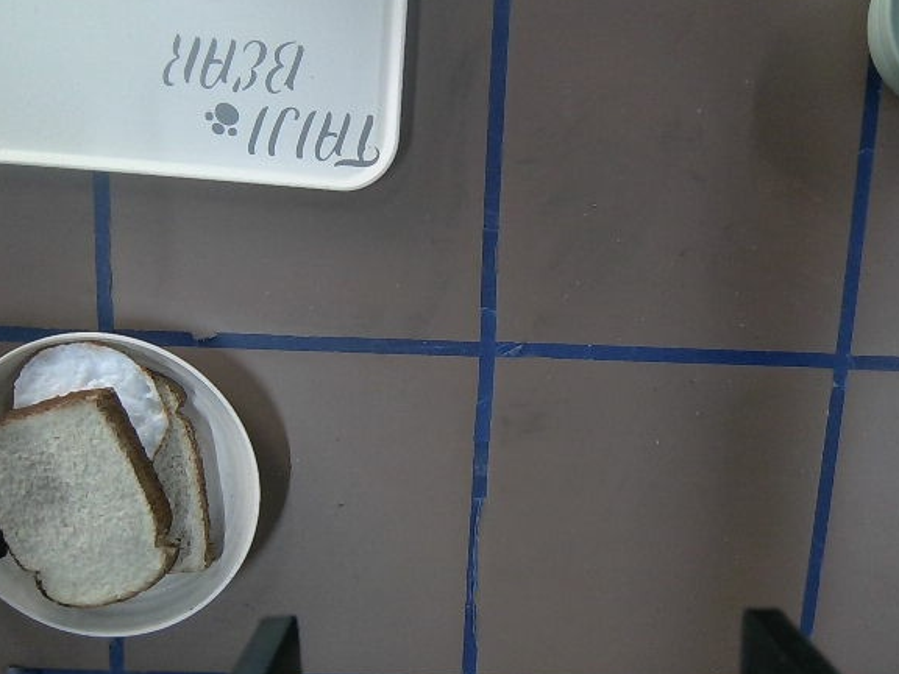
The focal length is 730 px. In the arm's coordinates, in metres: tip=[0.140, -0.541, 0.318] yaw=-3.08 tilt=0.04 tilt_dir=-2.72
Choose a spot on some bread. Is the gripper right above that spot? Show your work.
Bread: pixel (61, 468)
Spot straight below the gripper: (465, 407)
Error right in the image ≈ -0.243 m
Error up in the image ≈ -0.025 m
Image right, in the arm's axes = (cos(yaw), sin(yaw)) = (cos(-3.08), sin(-3.08)) = (-0.998, -0.062)
Image up, in the arm's axes = (-sin(yaw), cos(yaw)) = (0.062, -0.998)
Move = error right × image right + error up × image up = -0.243 × (-0.998, -0.062) + (-0.025) × (0.062, -0.998) = (0.241, 0.040) m
Goal = tip + move = (0.140, -0.541) + (0.241, 0.040) = (0.381, -0.501) m
Distance to move = √(0.241² + 0.040²) = 0.244 m
Lined up (within 0.02 m)? 0.244 ≥ 0.02, so no
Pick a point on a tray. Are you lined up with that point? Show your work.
Tray: pixel (256, 86)
Spot straight below the gripper: (465, 407)
Error right in the image ≈ -0.123 m
Error up in the image ≈ 0.202 m
Image right, in the arm's axes = (cos(yaw), sin(yaw)) = (cos(-3.08), sin(-3.08)) = (-0.998, -0.062)
Image up, in the arm's axes = (-sin(yaw), cos(yaw)) = (0.062, -0.998)
Move = error right × image right + error up × image up = -0.123 × (-0.998, -0.062) + 0.202 × (0.062, -0.998) = (0.135, -0.194) m
Goal = tip + move = (0.140, -0.541) + (0.135, -0.194) = (0.275, -0.735) m
Distance to move = √(0.135² + (-0.194)²) = 0.236 m
Lined up (within 0.02 m)? 0.236 ≥ 0.02, so no
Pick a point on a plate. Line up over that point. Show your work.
Plate: pixel (180, 593)
Spot straight below the gripper: (465, 407)
Error right in the image ≈ -0.194 m
Error up in the image ≈ -0.122 m
Image right, in the arm's axes = (cos(yaw), sin(yaw)) = (cos(-3.08), sin(-3.08)) = (-0.998, -0.062)
Image up, in the arm's axes = (-sin(yaw), cos(yaw)) = (0.062, -0.998)
Move = error right × image right + error up × image up = -0.194 × (-0.998, -0.062) + (-0.122) × (0.062, -0.998) = (0.186, 0.134) m
Goal = tip + move = (0.140, -0.541) + (0.186, 0.134) = (0.326, -0.407) m
Distance to move = √(0.186² + 0.134²) = 0.229 m
Lined up before the move (within 0.02 m)? 0.229 ≥ 0.02, so no
